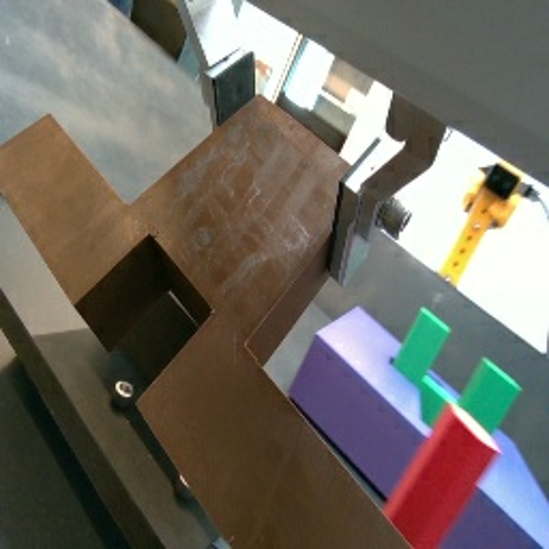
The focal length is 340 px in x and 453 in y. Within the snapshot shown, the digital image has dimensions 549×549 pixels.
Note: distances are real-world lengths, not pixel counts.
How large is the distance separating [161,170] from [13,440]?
13.67 inches

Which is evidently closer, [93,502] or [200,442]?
[200,442]

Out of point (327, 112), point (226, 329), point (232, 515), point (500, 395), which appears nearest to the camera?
point (232, 515)

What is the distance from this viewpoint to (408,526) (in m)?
0.143

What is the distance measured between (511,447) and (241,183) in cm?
43.1

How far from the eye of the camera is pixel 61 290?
22.7 centimetres

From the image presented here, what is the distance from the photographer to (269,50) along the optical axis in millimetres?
2522

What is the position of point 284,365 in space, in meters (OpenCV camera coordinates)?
(0.016, 0.071, 0.345)

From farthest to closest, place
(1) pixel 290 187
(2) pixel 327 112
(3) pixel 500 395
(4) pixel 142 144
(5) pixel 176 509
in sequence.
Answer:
(2) pixel 327 112 > (4) pixel 142 144 > (3) pixel 500 395 > (5) pixel 176 509 > (1) pixel 290 187

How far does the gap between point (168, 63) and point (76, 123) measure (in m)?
0.201

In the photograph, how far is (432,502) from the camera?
139 millimetres

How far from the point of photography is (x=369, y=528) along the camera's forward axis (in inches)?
3.23

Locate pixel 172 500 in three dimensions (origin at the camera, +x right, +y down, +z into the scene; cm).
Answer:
(-4.4, 7.9, 15.3)

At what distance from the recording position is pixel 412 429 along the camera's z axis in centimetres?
25.7

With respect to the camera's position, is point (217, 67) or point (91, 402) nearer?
point (217, 67)

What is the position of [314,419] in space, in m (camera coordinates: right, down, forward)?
(0.039, 0.094, 0.289)

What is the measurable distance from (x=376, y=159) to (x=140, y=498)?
14.1cm

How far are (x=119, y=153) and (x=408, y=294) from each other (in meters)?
0.457

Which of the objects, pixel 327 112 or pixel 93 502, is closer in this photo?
pixel 93 502

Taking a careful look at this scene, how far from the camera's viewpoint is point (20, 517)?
122 mm

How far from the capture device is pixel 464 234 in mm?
581

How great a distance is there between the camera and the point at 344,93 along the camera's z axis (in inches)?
97.58

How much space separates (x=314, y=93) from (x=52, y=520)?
270.5 centimetres
